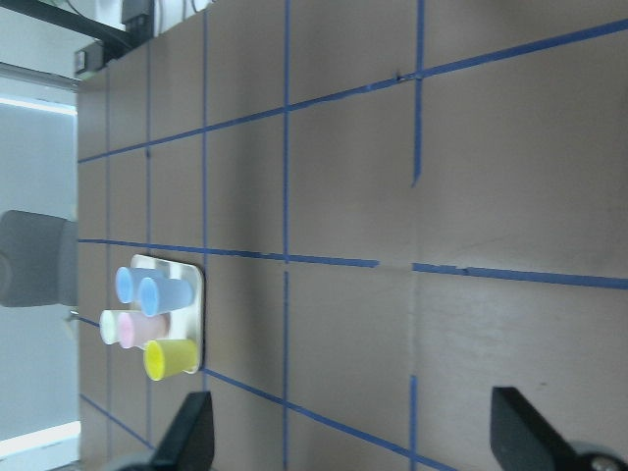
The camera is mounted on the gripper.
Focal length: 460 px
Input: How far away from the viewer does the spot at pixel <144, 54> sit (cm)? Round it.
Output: 108
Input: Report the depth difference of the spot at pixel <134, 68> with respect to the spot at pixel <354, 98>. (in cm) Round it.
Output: 48
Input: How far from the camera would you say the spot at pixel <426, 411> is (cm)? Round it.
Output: 56
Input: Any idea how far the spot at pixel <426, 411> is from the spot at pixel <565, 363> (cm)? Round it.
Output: 18
